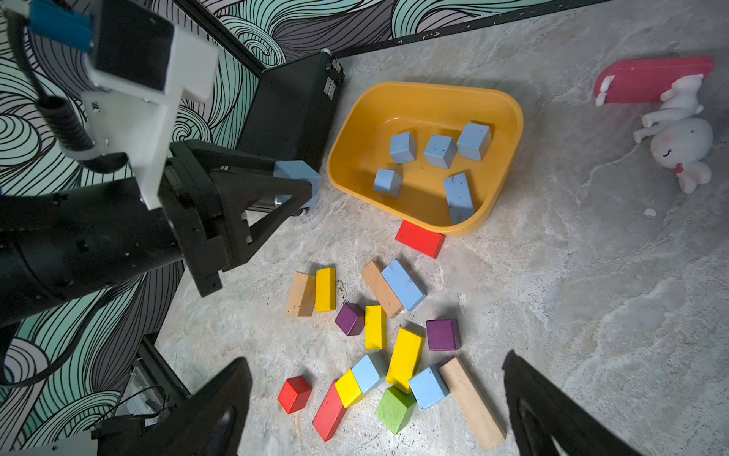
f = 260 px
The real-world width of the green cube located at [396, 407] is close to 0.034 meters.
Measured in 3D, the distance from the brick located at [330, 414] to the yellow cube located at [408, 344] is 0.137 meters.
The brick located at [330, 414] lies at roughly 0.329 meters from the camera.
